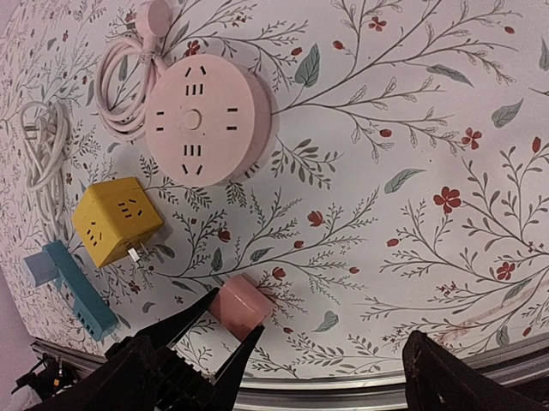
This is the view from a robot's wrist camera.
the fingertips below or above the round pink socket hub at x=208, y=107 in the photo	Below.
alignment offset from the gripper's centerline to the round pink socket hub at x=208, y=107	Left 4.8 cm / up 6.7 cm.
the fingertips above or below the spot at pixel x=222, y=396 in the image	Above.
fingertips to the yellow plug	19.1 cm.
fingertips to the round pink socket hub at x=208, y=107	16.6 cm.
